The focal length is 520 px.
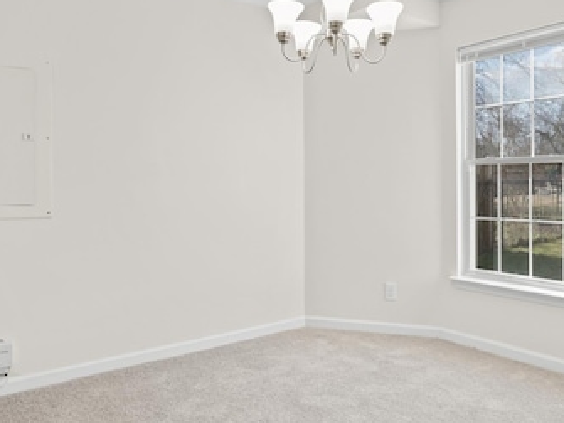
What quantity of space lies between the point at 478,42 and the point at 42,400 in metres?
3.50

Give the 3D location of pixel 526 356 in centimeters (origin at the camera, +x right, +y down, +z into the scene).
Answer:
(156, 92, 339)

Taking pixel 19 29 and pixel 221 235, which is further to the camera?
pixel 221 235

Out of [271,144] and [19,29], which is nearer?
[19,29]

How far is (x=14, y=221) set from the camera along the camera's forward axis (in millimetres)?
2888

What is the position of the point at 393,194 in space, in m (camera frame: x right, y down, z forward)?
(0.84, -0.13, 3.94)

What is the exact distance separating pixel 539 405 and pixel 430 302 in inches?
48.7

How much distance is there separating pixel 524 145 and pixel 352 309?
1.73 metres

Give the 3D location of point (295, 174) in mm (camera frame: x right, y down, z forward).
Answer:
(109, -304, 4162)

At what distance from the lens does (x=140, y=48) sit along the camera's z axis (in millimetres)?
3294

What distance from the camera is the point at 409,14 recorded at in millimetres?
3585

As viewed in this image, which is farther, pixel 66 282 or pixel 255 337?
pixel 255 337

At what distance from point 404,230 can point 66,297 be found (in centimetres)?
237

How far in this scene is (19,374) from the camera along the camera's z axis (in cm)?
293

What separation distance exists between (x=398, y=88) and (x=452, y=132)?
20.5 inches

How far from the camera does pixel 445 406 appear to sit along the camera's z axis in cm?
272

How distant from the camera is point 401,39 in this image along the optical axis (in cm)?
386

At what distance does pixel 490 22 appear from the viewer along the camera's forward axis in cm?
349

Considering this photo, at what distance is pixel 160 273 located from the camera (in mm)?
3460

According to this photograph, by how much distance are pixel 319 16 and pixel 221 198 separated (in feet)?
5.17

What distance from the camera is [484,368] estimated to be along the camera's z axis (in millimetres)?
3275
